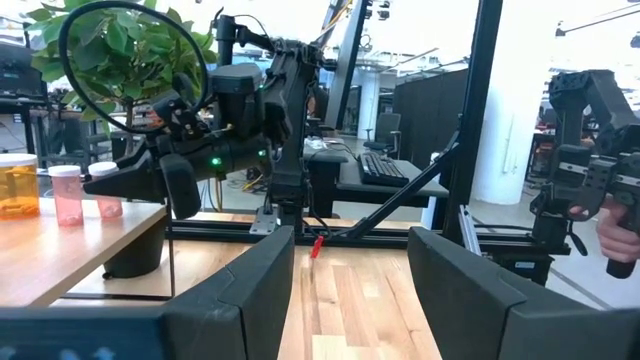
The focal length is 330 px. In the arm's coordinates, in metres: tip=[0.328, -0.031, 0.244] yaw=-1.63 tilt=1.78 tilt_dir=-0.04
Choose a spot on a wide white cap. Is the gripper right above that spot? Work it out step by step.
Wide white cap: pixel (10, 159)
Going straight down, the gripper lands: below the image
Offset right in the image ≈ -0.344 m
Offset up in the image ≈ 0.234 m
Image right, in the arm's axes = (cos(yaw), sin(yaw)) = (cos(-1.63), sin(-1.63)) = (-0.059, -0.998)
Image up, in the arm's axes = (-sin(yaw), cos(yaw)) = (0.998, -0.059)
Move = offset right × image right + offset up × image up = -0.344 × (-0.059, -0.998) + 0.234 × (0.998, -0.059) = (0.254, 0.330) m
New position = tip + move = (0.328, -0.031) + (0.254, 0.330) = (0.582, 0.299) m
Length of the move = √(0.254² + 0.330²) = 0.416 m
Lined up (within 0.02 m)? 0.416 ≥ 0.02, so no
